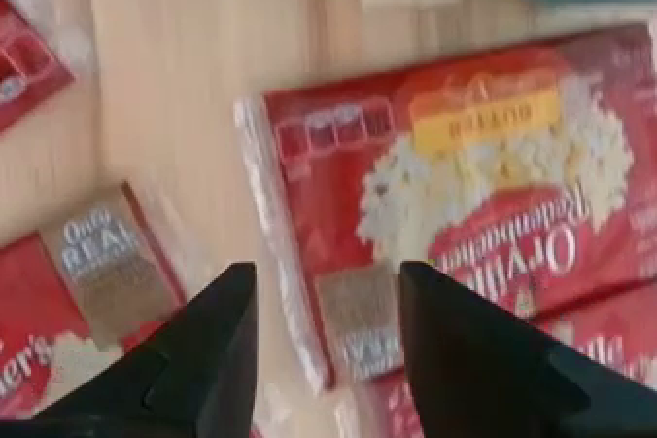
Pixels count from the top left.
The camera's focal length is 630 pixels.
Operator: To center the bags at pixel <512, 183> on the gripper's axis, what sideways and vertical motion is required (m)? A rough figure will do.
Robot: Right by 0.08 m, down by 0.03 m
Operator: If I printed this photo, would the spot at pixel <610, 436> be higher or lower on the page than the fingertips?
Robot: Lower
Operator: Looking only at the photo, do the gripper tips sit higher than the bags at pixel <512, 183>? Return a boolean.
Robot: False
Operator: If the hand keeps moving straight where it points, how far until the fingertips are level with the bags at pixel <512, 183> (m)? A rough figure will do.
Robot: Roughly 0.13 m
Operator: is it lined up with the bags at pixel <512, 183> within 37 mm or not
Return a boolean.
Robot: False
